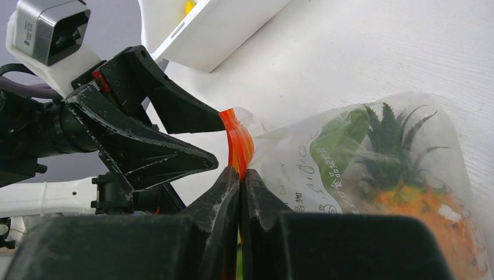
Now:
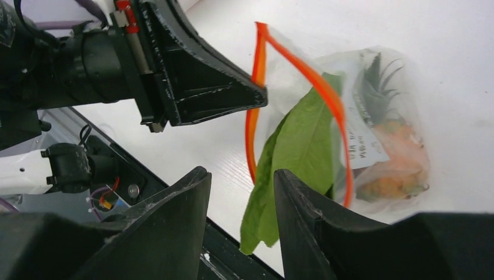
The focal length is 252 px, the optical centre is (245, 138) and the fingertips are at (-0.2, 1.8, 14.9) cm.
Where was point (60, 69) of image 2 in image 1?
[44, 127]
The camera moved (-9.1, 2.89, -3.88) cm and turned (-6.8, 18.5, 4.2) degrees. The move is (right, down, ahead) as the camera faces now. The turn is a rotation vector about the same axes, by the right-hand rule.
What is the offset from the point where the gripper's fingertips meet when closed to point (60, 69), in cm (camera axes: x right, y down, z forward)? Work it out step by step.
Same point in image 1: (44, 127)
Lens distortion: small
Corrected for the turn = (44, 127) rotated by (6.8, -18.5, -4.2) degrees = (-150, 110)
Disparity in x = -150 - 60 = -210 px
Pixels from centre = -150 - 245 = -395 px
Depth = (focal length * move right - pixels from centre * move ahead) / disparity = (252 * (-9.1) - (-395) * (-3.88)) / (-210) = (-2293.2 - 1532.6) / (-210) = -3825.8 / (-210) = 18.2 cm
Right of the camera: about -13.5 cm
Down from the camera: about -5.1 cm
From the fingertips = (right, down, depth) - fingertips = (-13.5, -5.1, 18.2) - (-0.2, 1.8, 14.9) = (-13.3, -6.9, 3.3) cm
If I closed now, would that point be between the fingertips? no
